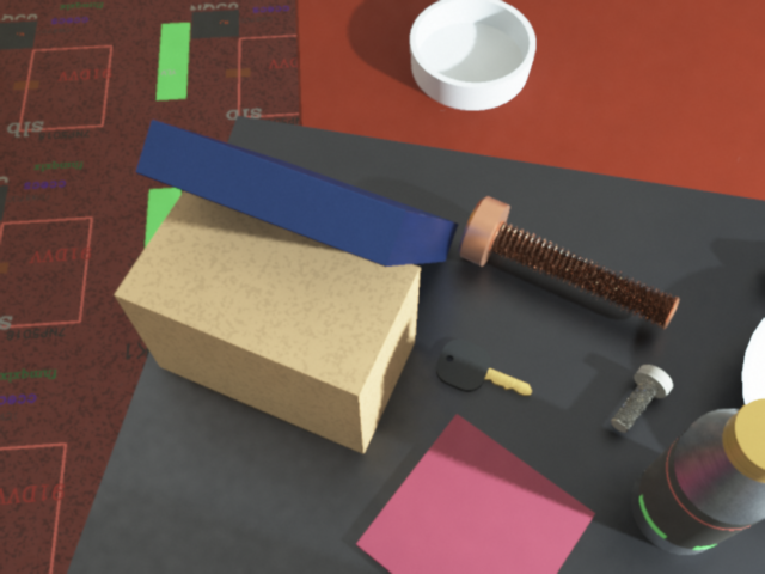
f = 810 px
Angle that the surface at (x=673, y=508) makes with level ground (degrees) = 90
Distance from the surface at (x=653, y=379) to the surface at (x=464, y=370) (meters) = 0.099
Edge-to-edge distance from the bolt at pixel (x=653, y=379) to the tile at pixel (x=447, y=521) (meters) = 0.044
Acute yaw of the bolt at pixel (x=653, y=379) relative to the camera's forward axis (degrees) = 42
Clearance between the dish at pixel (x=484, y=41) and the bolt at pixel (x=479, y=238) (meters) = 0.086
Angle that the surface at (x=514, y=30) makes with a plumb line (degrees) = 4
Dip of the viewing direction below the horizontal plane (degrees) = 62
